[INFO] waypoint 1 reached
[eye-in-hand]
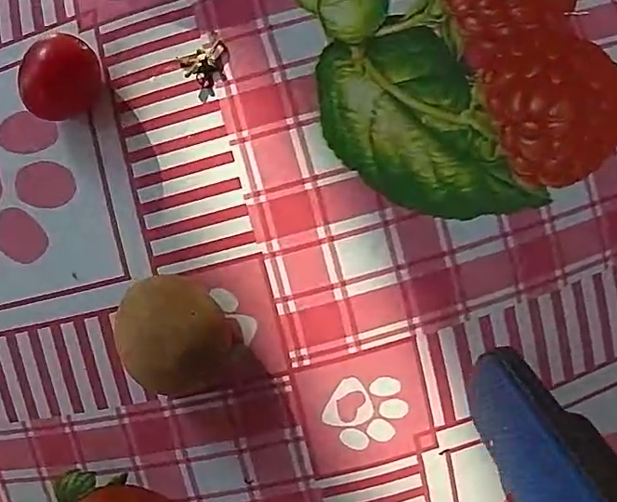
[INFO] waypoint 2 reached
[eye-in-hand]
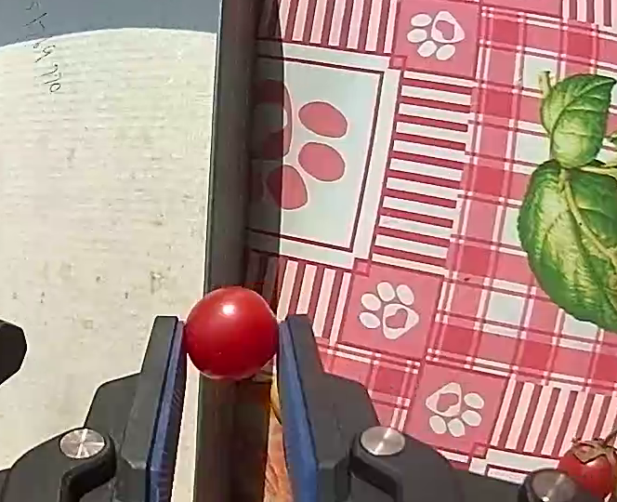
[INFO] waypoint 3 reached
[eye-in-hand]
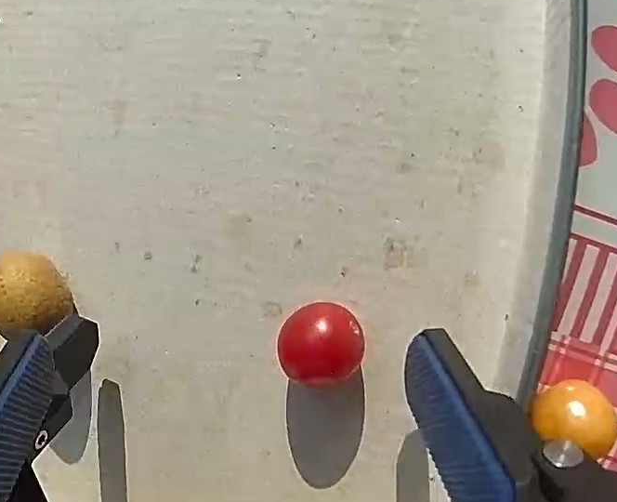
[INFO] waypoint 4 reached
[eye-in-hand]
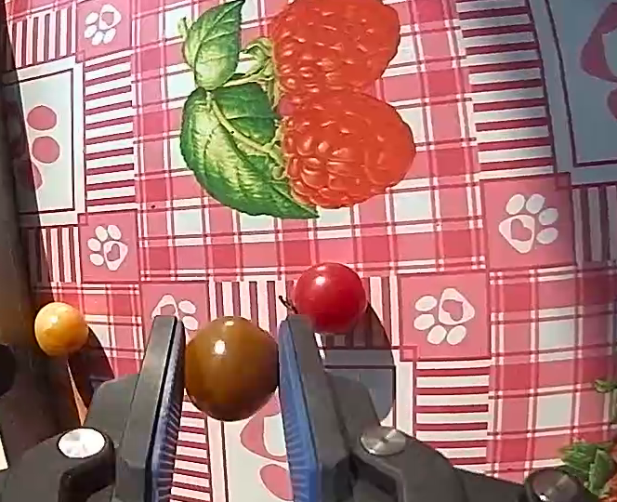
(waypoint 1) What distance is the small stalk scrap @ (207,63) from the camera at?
The depth at the small stalk scrap @ (207,63) is 4.9 inches.

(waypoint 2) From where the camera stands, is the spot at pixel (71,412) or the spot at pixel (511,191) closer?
Comparing the spot at pixel (71,412) and the spot at pixel (511,191), the smaller distance from the camera belongs to the spot at pixel (511,191).

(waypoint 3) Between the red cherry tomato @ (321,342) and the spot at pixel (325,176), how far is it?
From the spot at pixel (325,176) to the red cherry tomato @ (321,342) it is 1.6 inches.

